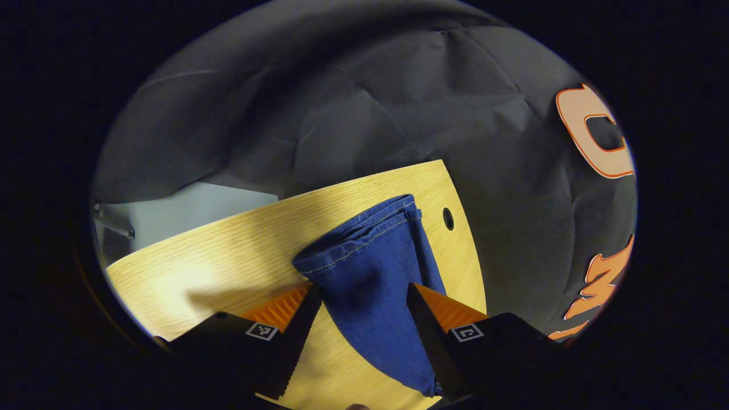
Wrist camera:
* **the surface at (399,97) z distance from camera:** 44.8 centimetres
* **the surface at (338,156) z distance from camera:** 62.9 centimetres
* **the surface at (342,144) z distance from camera:** 59.0 centimetres
* **the surface at (335,299) z distance from camera:** 15.7 centimetres
* **the surface at (324,162) z distance from camera:** 65.7 centimetres
* **the surface at (261,316) z distance from camera:** 7.9 centimetres
